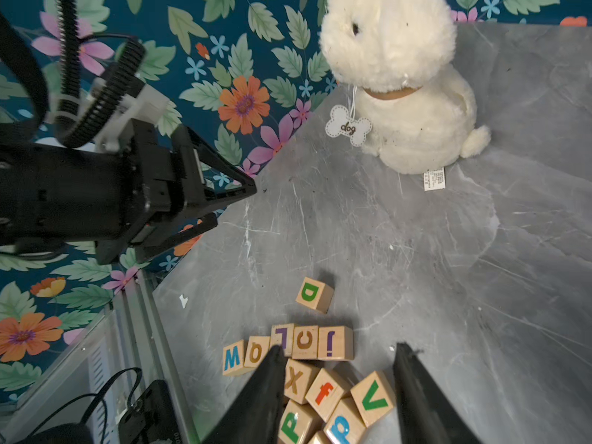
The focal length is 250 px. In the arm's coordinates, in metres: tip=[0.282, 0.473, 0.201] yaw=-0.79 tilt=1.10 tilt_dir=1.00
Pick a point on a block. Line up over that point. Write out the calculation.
Block: at (373, 393)
Going straight down, the gripper lands at: (407, 382)
Gap right in the image ≈ -0.025 m
Gap up in the image ≈ -0.010 m
Image right, in the arm's axes = (cos(yaw), sin(yaw)) = (cos(-0.79), sin(-0.79)) = (0.704, -0.710)
Image up, in the arm's axes = (-sin(yaw), cos(yaw)) = (0.710, 0.704)
Move = gap right × image right + gap up × image up = -0.025 × (0.704, -0.710) + (-0.010) × (0.710, 0.704) = (-0.025, 0.011) m
Goal = tip + move = (0.282, 0.473) + (-0.025, 0.011) = (0.257, 0.484) m
Distance to move = √((-0.025)² + 0.011²) = 0.027 m
Lined up already (within 0.02 m)? 0.027 ≥ 0.02, so no
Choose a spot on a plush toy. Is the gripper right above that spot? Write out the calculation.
Plush toy: at (388, 42)
Going straight down, the gripper lands at: (407, 382)
Gap right in the image ≈ 0.044 m, after correcting for the viewing angle (in raw pixels, the point is left of the landing spot)
Gap up in the image ≈ 0.180 m
Image right, in the arm's axes = (cos(yaw), sin(yaw)) = (cos(-0.79), sin(-0.79)) = (0.704, -0.710)
Image up, in the arm's axes = (-sin(yaw), cos(yaw)) = (0.710, 0.704)
Move = gap right × image right + gap up × image up = 0.044 × (0.704, -0.710) + 0.180 × (0.710, 0.704) = (0.159, 0.095) m
Goal = tip + move = (0.282, 0.473) + (0.159, 0.095) = (0.441, 0.568) m
Distance to move = √(0.159² + 0.095²) = 0.185 m
Lined up (within 0.02 m)? 0.185 ≥ 0.02, so no
